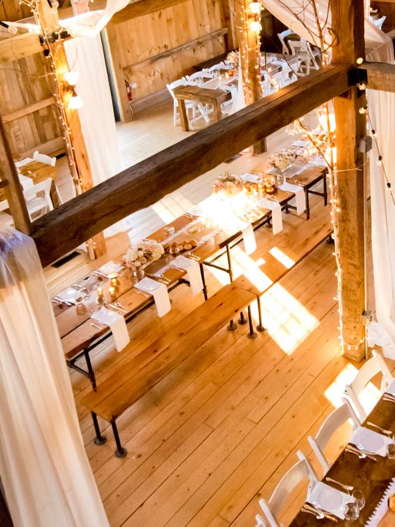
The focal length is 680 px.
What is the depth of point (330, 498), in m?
3.879
